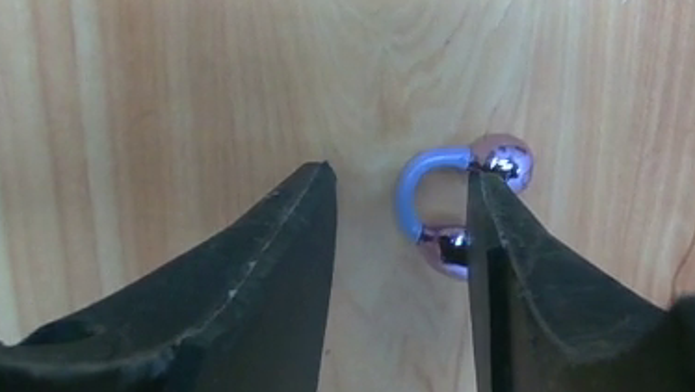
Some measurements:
<question>Okay, point (409,194) versus point (534,225): which one's closer to the camera?</question>
<answer>Point (534,225).</answer>
<question>Point (407,322) is how far from point (409,194) in centimetres?</question>
<answer>3.0 centimetres.</answer>
<question>Please tell me the depth of point (682,6) as seen from the camera. (Unit: centimetres)</question>
<answer>16.4 centimetres.</answer>
<question>Please compute the straight-line distance between point (682,6) and point (463,104). (Unit: centimetres)</question>
<answer>5.5 centimetres.</answer>
<question>What's the distance to point (523,15) from the camera position in centimetres?</question>
<answer>15.3 centimetres.</answer>
